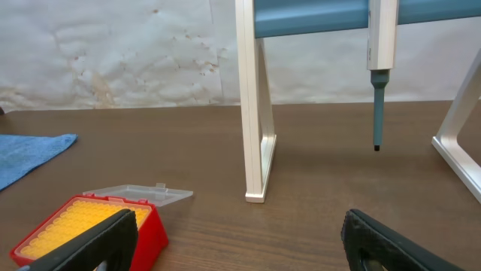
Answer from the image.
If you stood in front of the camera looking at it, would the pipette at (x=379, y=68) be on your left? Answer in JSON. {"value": "yes"}
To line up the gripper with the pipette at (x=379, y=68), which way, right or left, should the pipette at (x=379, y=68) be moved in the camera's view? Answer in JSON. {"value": "left"}
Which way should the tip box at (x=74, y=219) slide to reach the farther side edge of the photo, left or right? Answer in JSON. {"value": "right"}
